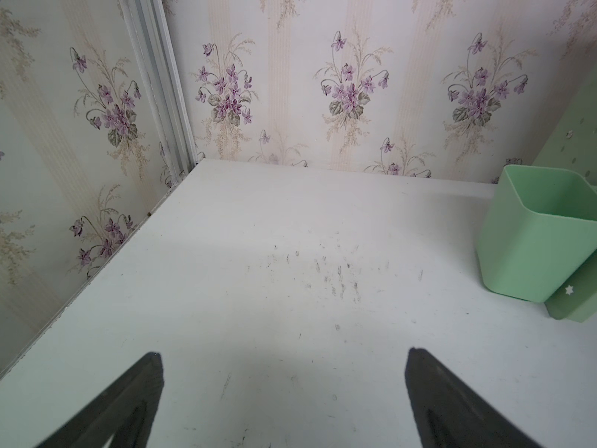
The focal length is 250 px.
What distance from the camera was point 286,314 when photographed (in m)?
0.256

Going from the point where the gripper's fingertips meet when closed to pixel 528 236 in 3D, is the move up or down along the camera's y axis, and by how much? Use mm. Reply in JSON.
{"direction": "up", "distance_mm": 40}

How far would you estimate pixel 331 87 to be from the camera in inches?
17.70

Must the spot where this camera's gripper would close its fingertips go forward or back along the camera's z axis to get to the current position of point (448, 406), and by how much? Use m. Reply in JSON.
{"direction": "back", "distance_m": 0.019}

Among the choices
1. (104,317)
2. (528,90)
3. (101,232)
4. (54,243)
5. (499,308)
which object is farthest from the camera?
(528,90)

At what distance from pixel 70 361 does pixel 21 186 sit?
0.184 meters

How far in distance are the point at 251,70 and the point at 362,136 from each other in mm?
235

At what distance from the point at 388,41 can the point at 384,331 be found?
1.347 feet

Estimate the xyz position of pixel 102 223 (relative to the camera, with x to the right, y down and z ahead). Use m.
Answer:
(-0.289, -0.001, 0.356)

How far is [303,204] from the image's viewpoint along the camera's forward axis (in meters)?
0.399

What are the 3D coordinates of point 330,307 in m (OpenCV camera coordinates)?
(0.032, 0.081, 0.264)

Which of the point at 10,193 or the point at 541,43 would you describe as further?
the point at 541,43

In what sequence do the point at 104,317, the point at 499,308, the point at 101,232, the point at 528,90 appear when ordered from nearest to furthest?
the point at 104,317, the point at 499,308, the point at 101,232, the point at 528,90

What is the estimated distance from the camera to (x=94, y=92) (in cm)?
32.8

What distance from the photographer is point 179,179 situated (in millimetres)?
519

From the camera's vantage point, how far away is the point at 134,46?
0.382m

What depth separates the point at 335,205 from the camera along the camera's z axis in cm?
39.8

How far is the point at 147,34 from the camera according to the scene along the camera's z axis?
1.259 ft

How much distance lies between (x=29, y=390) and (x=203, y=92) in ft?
1.518

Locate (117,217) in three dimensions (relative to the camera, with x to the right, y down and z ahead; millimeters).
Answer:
(-287, -10, 384)

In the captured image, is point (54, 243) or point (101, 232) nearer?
point (54, 243)

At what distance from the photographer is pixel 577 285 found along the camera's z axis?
0.787ft

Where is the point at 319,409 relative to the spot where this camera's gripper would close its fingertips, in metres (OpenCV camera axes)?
(0.021, 0.084, 0.102)

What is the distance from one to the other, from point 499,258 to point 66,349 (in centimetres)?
41.9

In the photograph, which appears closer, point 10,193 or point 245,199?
point 10,193

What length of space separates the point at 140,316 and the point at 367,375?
22.3cm

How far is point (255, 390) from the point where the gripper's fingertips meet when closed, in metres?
0.137
